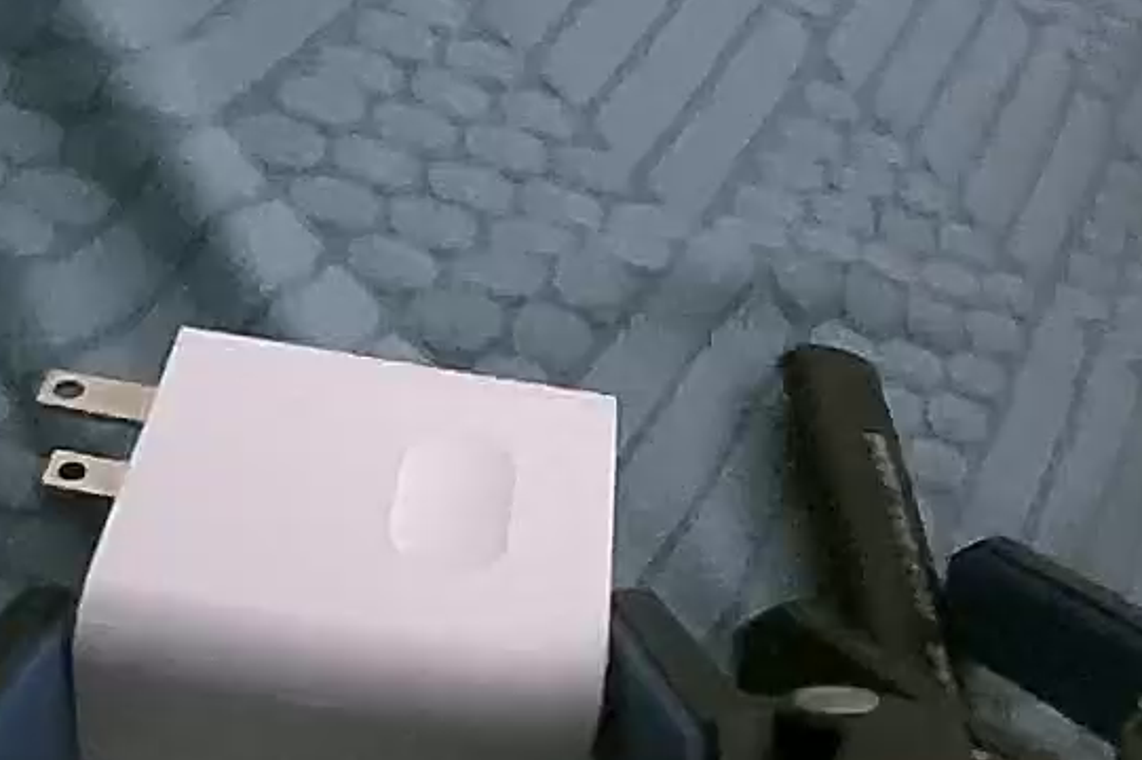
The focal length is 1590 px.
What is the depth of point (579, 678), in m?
0.132
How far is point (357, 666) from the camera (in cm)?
13.2
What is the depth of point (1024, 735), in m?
0.212
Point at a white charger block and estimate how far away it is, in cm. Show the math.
Location: (349, 585)
Opposite edges: (101, 544), (607, 626)
Size in pixels = sqrt((607 - 101)^2 + (626 - 544)^2) = 513 px
Physical size: about 4.5 cm
Distance = focal length * physical size / size in pixels = 1590 * 4.5 / 513 = 13.9 cm
